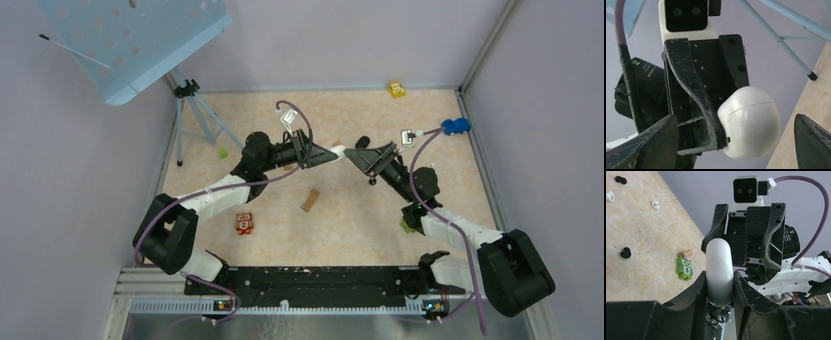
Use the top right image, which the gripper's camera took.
the point at 748,21 depth value	808 millimetres.
range to the point at 719,68	261 millimetres.
the white charging case near 749,122 distance from viewpoint	150 millimetres.
the point at 731,121/the point at 705,105 farther from lens	The point at 705,105.
